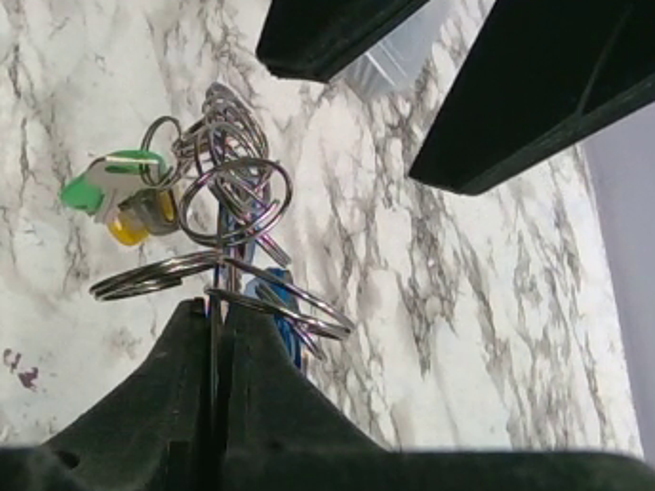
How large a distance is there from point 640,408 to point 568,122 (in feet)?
2.294

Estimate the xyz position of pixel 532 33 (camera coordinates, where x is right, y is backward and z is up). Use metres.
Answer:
(0.040, -0.151, 0.042)

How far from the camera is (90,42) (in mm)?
400

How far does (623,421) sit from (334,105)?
421 mm

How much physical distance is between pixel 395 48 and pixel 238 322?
0.448 m

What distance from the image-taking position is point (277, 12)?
0.119 m

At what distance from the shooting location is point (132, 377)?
0.328ft

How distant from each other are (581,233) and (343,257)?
14.76 inches

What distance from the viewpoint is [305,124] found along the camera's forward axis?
1.682ft

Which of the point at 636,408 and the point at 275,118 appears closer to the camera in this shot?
the point at 275,118

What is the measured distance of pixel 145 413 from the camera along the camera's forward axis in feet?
0.285

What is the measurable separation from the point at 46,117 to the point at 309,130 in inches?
7.77

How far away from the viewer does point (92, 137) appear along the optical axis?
15.08 inches

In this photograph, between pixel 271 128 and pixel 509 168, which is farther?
pixel 271 128

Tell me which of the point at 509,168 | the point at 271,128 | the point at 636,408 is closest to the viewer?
the point at 509,168

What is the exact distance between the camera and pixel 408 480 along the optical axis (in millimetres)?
33

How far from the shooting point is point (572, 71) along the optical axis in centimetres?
14.2

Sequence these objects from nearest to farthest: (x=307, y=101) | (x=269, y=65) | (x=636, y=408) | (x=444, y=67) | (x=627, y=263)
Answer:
(x=269, y=65) < (x=307, y=101) < (x=444, y=67) < (x=636, y=408) < (x=627, y=263)

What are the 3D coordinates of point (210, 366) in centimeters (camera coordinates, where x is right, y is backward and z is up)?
(-1.7, -10.4, -1.7)

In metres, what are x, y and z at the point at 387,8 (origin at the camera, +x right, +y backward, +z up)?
(0.009, -0.109, 0.035)

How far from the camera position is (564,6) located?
14.8 centimetres

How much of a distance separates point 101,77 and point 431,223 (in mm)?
288

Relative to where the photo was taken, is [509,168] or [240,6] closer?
[509,168]
